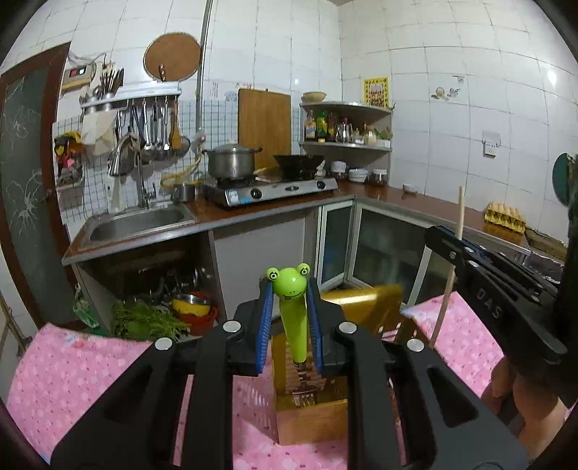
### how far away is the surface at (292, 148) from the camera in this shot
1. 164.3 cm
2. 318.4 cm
1. 164.3 cm

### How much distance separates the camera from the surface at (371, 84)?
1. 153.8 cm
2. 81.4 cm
1. 153.8 cm

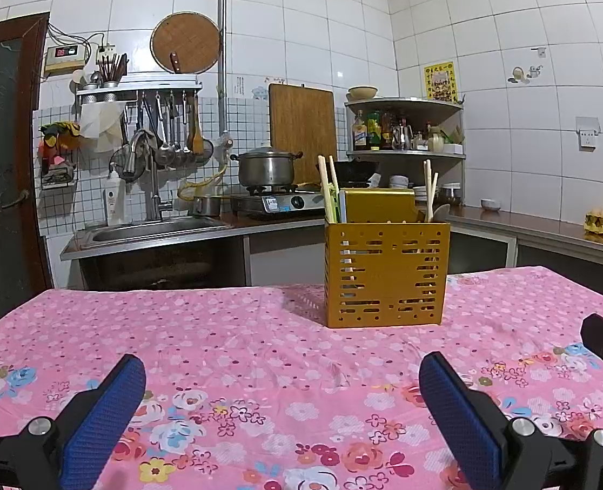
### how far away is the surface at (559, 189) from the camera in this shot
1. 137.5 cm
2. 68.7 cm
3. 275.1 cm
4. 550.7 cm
1. 137.5 cm

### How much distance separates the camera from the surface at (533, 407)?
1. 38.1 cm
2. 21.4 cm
2. 21.4 cm

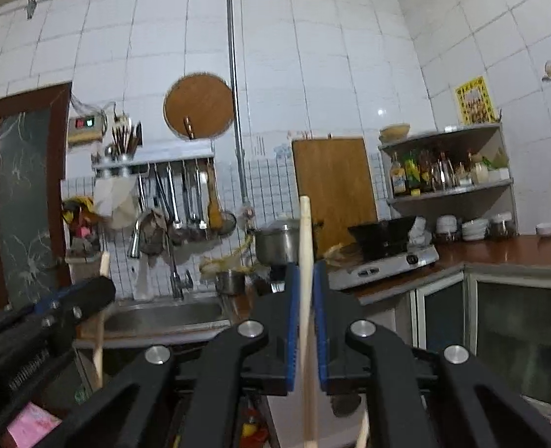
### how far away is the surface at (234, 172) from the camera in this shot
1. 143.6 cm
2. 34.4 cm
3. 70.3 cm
1. 143.6 cm

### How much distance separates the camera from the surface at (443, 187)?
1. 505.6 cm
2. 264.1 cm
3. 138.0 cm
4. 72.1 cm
3. 138.0 cm

